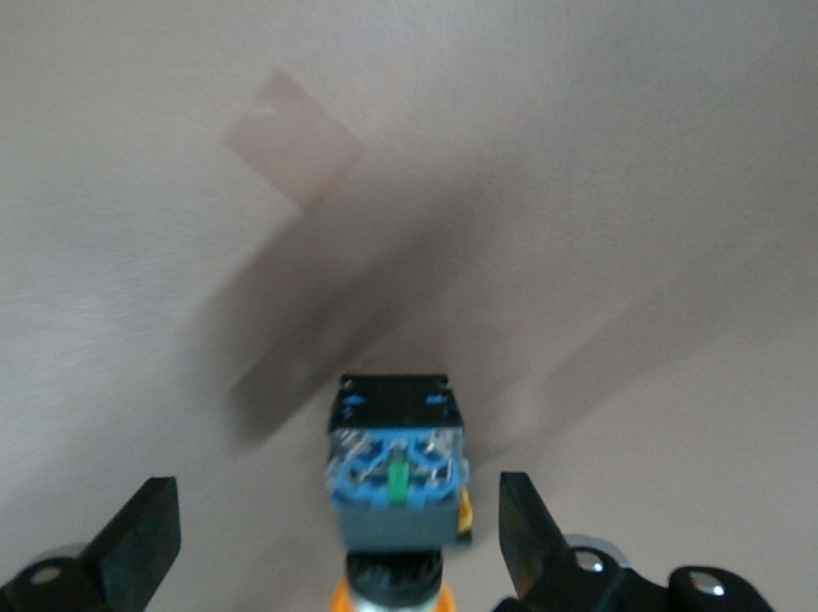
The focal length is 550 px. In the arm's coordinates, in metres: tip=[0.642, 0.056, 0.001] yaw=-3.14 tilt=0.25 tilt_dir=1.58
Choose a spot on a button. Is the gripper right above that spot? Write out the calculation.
Button: at (398, 479)
Going straight down, the gripper lands at: (342, 486)
Offset right in the image ≈ 0.016 m
Offset up in the image ≈ 0.018 m
Image right, in the arm's axes = (cos(yaw), sin(yaw)) = (cos(-3.14), sin(-3.14)) = (-1.000, -0.002)
Image up, in the arm's axes = (-sin(yaw), cos(yaw)) = (0.002, -1.000)
Move = offset right · image right + offset up · image up = 0.016 · (-1.000, -0.002) + 0.018 · (0.002, -1.000) = (-0.016, -0.018) m
Target = tip + move = (0.642, 0.056) + (-0.016, -0.018) = (0.626, 0.038) m
Length of the move = √((-0.016)² + (-0.018)²) = 0.024 m
Lined up (within 0.02 m)? 0.024 ≥ 0.02, so no
